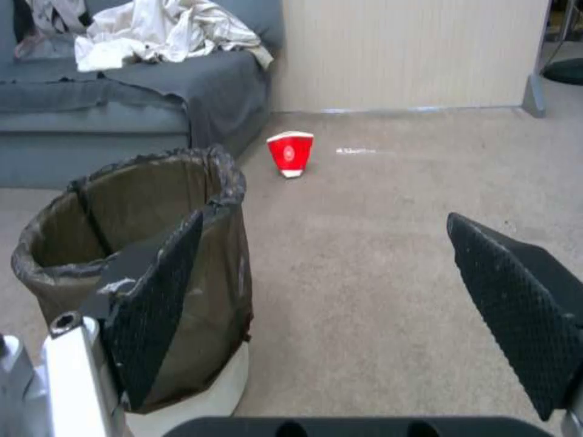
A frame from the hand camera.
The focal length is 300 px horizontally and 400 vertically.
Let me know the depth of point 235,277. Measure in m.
0.385 meters
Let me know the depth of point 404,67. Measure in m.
1.325 meters
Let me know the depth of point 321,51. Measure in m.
1.376 meters
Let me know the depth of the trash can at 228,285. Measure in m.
0.368 meters
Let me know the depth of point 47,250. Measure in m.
0.341 meters
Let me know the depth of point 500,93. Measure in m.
1.282 meters
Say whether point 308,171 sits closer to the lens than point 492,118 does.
yes
